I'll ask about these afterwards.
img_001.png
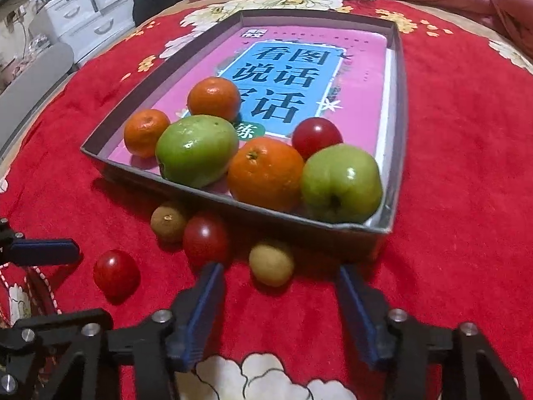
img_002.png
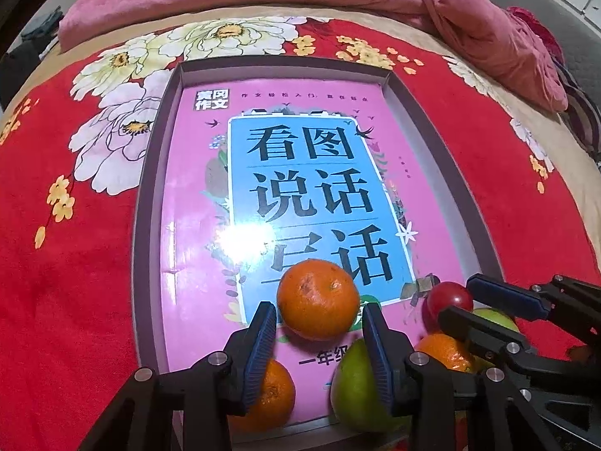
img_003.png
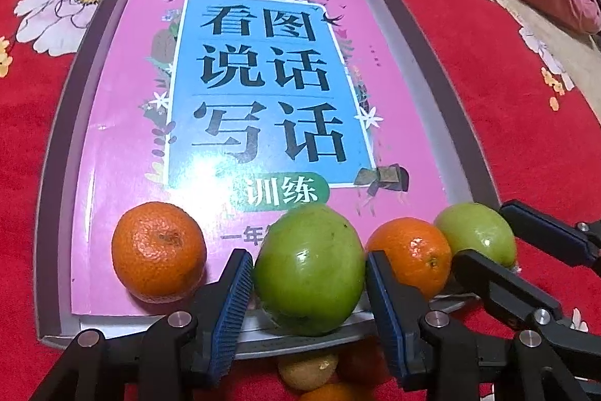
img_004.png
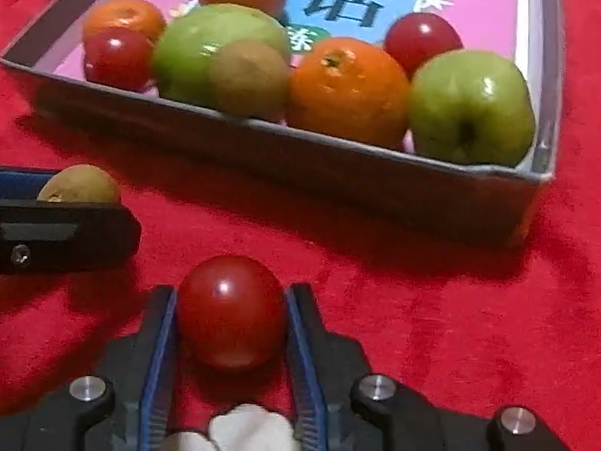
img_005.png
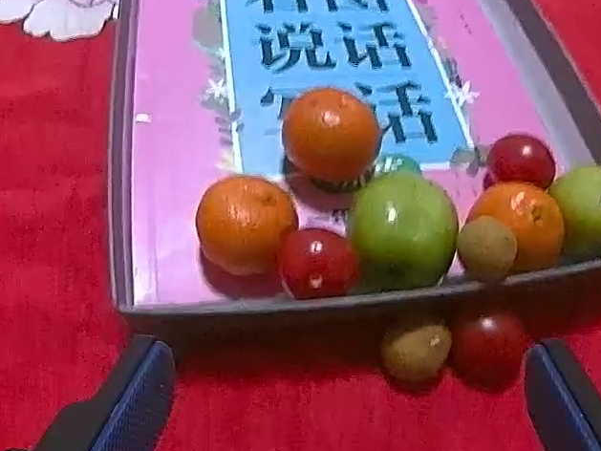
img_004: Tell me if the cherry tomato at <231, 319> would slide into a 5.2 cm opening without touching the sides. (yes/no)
yes

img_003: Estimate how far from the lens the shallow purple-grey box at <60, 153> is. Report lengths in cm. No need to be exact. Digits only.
11

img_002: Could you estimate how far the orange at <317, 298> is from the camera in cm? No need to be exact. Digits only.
12

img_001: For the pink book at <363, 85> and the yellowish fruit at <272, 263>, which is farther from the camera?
pink book

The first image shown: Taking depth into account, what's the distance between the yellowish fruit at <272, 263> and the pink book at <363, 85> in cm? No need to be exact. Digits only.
18

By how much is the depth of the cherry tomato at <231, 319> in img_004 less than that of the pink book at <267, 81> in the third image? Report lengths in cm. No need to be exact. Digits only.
9

